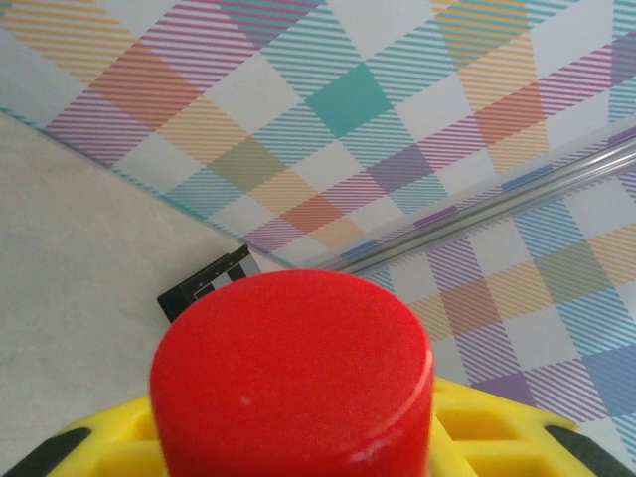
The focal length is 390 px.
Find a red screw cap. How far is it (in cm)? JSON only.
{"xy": [292, 373], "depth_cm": 5.2}
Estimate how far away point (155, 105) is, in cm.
46.6
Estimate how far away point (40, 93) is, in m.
0.43
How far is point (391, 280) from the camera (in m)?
0.83
